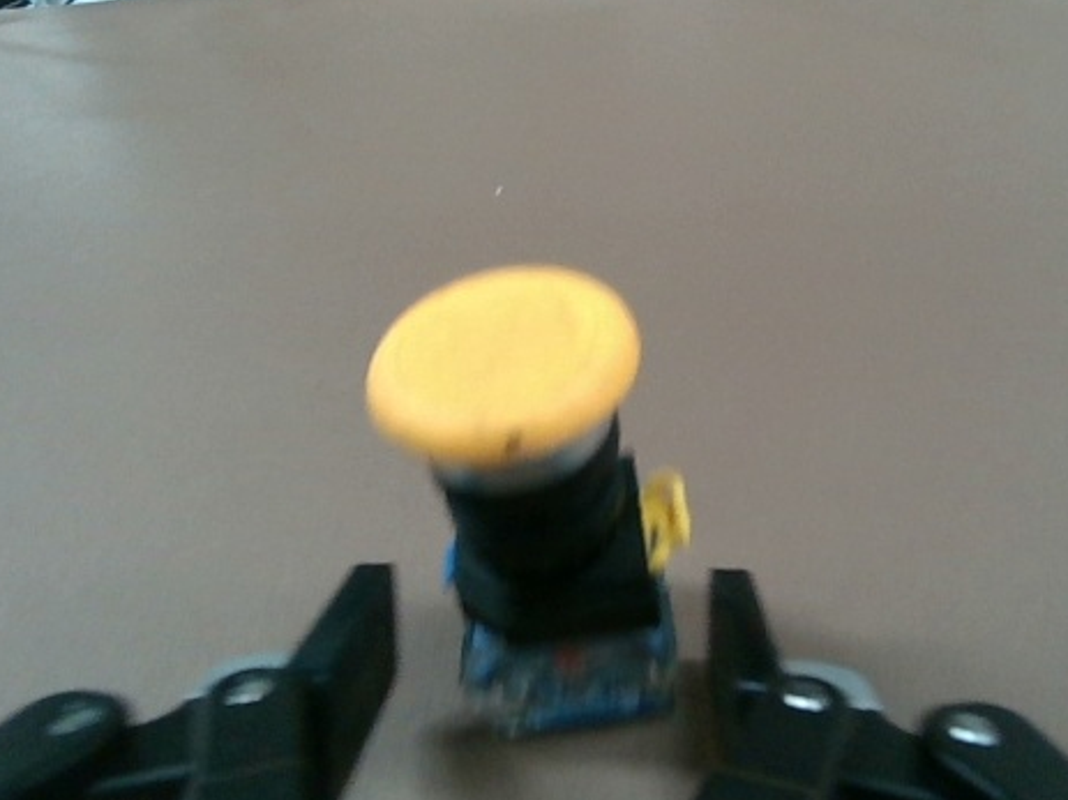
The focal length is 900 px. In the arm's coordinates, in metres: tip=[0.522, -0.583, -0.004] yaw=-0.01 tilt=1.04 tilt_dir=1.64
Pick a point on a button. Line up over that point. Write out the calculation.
Button: at (504, 360)
Spot straight below the gripper: (550, 647)
Error right in the picture ≈ 0.007 m, after correcting for the viewing angle (in raw pixels, the point is left of the landing spot)
Error up in the picture ≈ -0.001 m
Picture right, in the arm's axes = (cos(yaw), sin(yaw)) = (cos(-0.01), sin(-0.01)) = (1.000, -0.010)
Picture up, in the arm's axes = (-sin(yaw), cos(yaw)) = (0.010, 1.000)
Move = error right × picture right + error up × picture up = 0.007 × (1.000, -0.010) + (-0.001) × (0.010, 1.000) = (0.007, -0.001) m
New position = tip + move = (0.522, -0.583) + (0.007, -0.001) = (0.529, -0.584) m
Length of the move = √(0.007² + (-0.001)²) = 0.007 m
Lined up before moving (within 0.02 m)? 0.007 < 0.02, so yes
